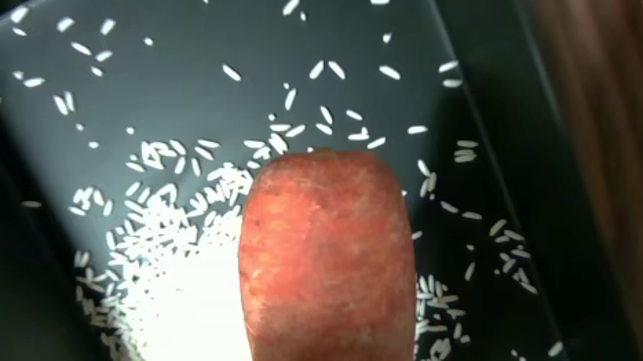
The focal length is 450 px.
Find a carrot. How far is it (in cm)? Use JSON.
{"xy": [325, 245], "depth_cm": 6.5}
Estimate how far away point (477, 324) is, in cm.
16.6
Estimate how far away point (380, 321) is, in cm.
6.8
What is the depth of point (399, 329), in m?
0.071
